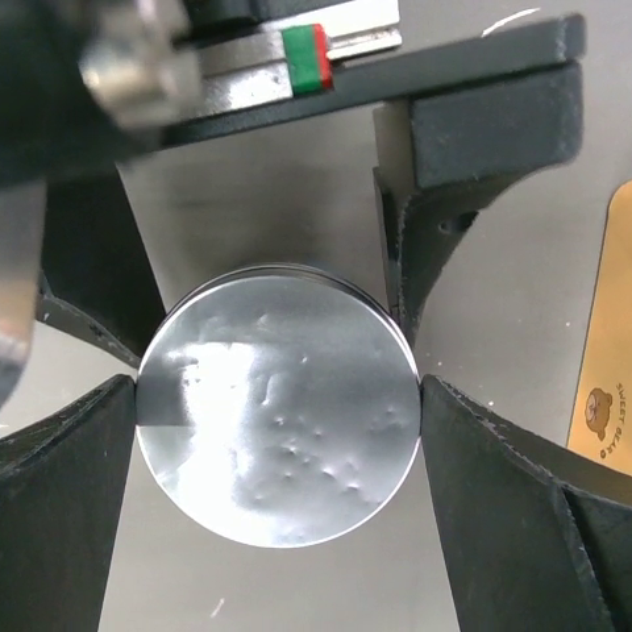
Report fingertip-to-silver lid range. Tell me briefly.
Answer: Distance is 0.8 cm.
